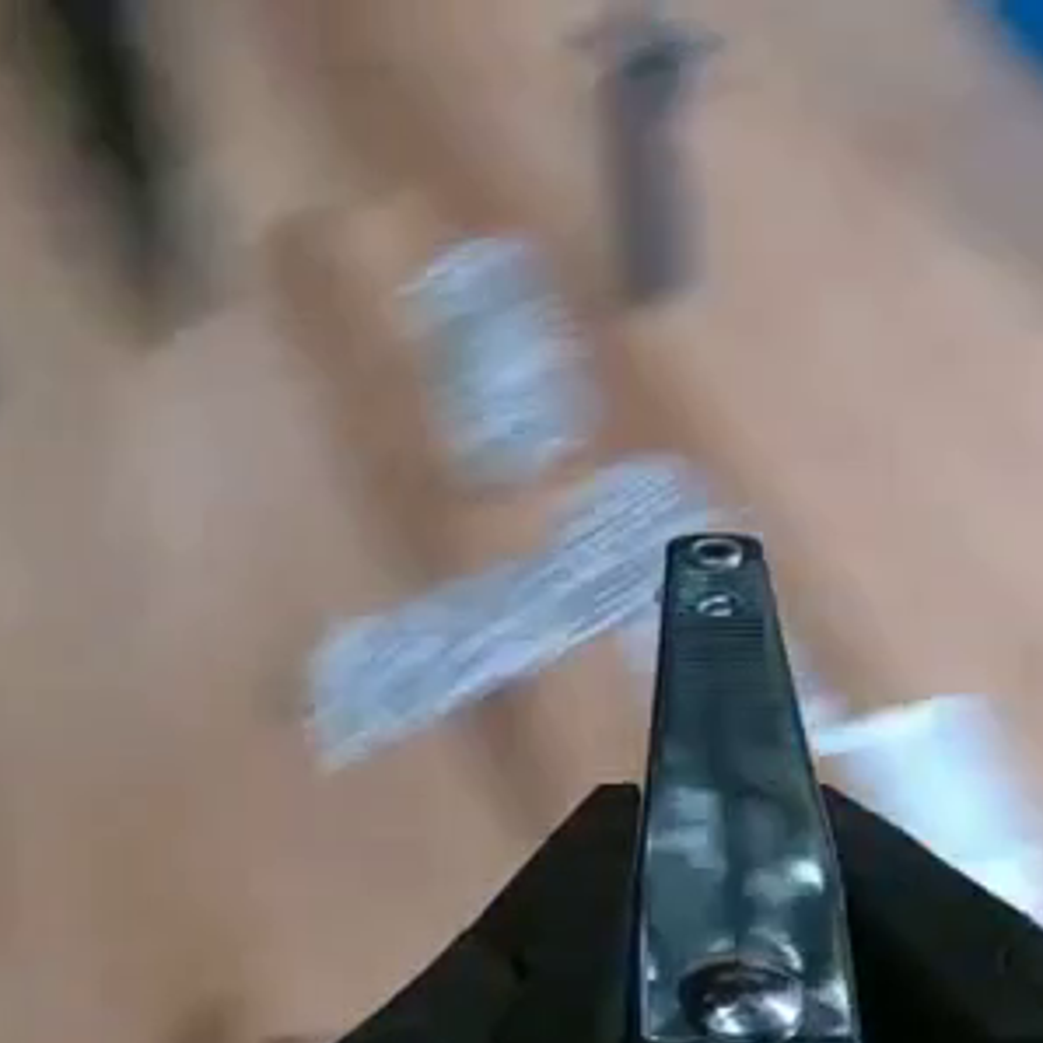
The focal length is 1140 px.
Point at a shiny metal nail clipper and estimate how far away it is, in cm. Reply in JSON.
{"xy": [747, 1002], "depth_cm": 7.1}
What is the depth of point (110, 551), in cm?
25.3
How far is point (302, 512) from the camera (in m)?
0.262
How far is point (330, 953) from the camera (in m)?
0.207
